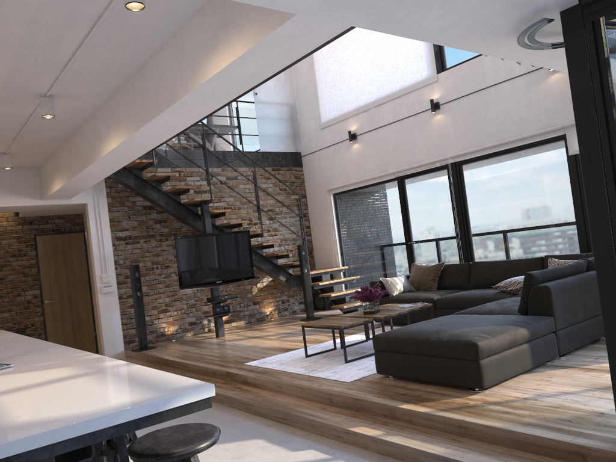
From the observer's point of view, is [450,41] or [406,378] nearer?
[450,41]

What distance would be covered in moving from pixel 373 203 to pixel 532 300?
4657 millimetres

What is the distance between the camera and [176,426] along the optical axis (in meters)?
2.20

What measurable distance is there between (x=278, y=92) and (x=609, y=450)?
27.6ft

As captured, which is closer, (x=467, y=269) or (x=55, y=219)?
(x=467, y=269)

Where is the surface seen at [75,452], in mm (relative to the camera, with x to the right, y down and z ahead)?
(-657, 602, 1508)

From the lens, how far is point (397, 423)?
3.44 meters

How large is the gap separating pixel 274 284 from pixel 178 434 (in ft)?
23.9

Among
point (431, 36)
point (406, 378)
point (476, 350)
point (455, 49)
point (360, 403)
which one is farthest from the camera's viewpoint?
point (455, 49)

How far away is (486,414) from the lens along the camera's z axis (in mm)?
3106

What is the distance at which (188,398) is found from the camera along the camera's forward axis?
1577 millimetres

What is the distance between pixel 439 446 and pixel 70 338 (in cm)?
758

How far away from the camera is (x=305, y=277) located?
8.43m

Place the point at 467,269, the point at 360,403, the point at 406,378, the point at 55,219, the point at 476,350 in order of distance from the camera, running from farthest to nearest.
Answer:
the point at 55,219 → the point at 467,269 → the point at 406,378 → the point at 360,403 → the point at 476,350

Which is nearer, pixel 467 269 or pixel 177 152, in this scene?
pixel 467 269

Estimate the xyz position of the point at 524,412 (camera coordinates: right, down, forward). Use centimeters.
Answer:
(124, 100, 306)

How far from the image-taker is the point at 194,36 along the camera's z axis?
342cm

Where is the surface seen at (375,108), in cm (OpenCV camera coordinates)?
(107, -206, 841)

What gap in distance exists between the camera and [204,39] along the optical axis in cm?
333

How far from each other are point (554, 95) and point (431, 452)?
190 inches

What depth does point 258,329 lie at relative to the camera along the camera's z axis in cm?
805

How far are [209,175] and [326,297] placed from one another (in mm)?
2861

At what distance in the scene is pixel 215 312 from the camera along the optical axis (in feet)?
25.0
